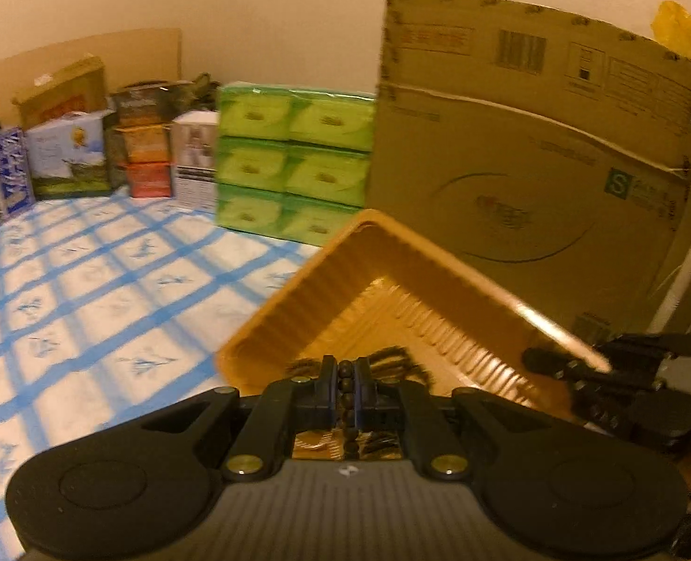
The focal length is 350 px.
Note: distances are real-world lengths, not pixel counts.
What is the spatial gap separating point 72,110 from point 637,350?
5.637 feet

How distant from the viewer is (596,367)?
0.18 metres

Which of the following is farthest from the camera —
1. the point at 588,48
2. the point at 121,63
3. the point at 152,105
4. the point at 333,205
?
the point at 121,63

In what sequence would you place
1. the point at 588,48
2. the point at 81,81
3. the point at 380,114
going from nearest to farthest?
the point at 588,48
the point at 380,114
the point at 81,81

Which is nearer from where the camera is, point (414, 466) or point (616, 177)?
point (414, 466)

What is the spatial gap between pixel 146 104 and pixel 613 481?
0.82 m

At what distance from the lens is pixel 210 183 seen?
604mm

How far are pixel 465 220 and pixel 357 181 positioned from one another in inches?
6.91

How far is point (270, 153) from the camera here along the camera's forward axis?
517mm

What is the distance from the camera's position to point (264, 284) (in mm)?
475

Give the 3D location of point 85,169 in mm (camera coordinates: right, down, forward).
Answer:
(-634, -268, 645)

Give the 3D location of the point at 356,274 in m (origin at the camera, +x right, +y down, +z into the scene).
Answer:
(0.011, -0.006, 0.350)

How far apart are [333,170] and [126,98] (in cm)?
50.3

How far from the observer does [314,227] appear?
1.823ft

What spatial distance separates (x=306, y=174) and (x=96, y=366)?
0.40 meters

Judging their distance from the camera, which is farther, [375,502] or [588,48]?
[588,48]

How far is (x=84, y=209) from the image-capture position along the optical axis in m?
0.63

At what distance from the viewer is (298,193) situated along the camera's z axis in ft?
1.76

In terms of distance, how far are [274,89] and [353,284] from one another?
1.126 feet

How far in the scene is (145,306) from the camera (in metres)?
0.41

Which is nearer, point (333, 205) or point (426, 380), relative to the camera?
point (426, 380)

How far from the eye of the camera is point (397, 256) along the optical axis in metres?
0.31

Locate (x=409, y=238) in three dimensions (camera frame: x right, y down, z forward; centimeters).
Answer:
(5.4, -3.6, 29.3)
